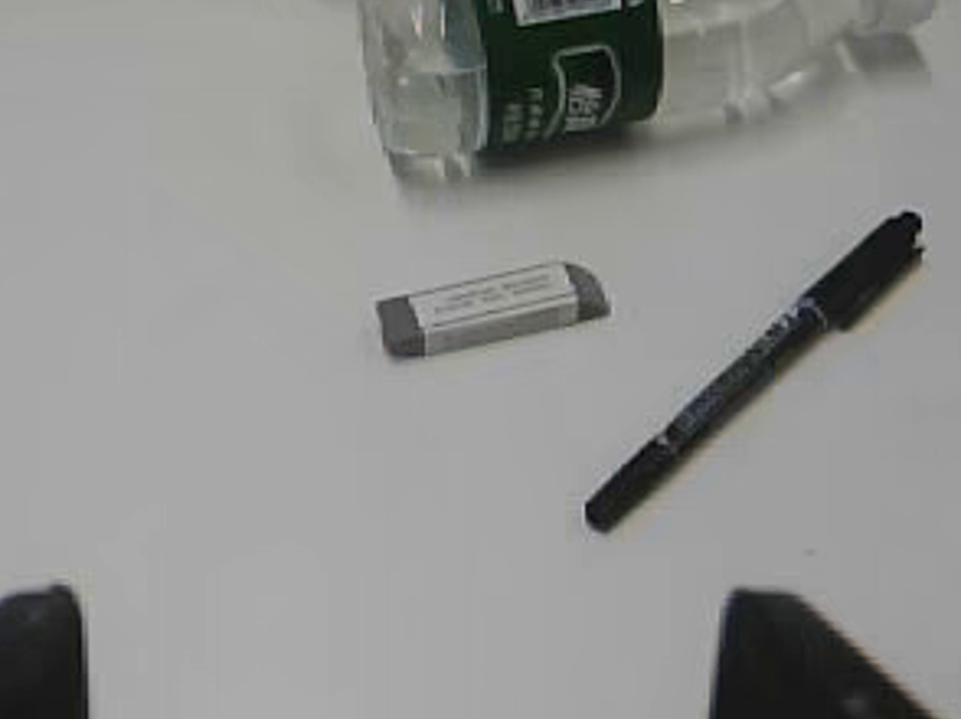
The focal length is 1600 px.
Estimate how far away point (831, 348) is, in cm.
44.3
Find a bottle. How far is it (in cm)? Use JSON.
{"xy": [521, 47], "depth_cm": 45.7}
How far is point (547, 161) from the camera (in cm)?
49.2
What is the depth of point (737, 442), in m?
0.423
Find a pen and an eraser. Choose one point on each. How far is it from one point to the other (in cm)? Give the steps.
Pen: pixel (838, 299), depth ~ 44.4 cm
Eraser: pixel (511, 302), depth ~ 44.7 cm
Difference across the image ~ 9.0 cm
Depth difference = 44.7 - 44.4 = 0.3 cm
Straight-line distance = sqrt(difference across the image**2 + depth difference**2) = sqrt(9.0**2 + 0.3**2) = 9.0 cm
